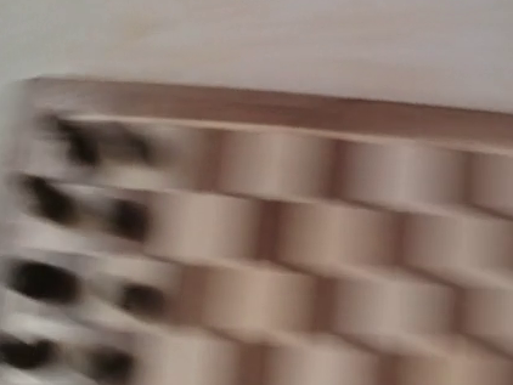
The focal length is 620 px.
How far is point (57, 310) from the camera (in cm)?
26.0
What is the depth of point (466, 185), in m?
0.290
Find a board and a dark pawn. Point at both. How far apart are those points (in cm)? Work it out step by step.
Board: pixel (364, 266), depth ~ 27.6 cm
Dark pawn: pixel (44, 282), depth ~ 26.2 cm
Gap in the image plane ~ 14.4 cm
Depth gap = 27.6 - 26.2 = 1.4 cm
Distance = sqrt(gap in the image plane**2 + depth gap**2) = sqrt(14.4**2 + 1.4**2) = 14.5 cm
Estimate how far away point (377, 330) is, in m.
0.269
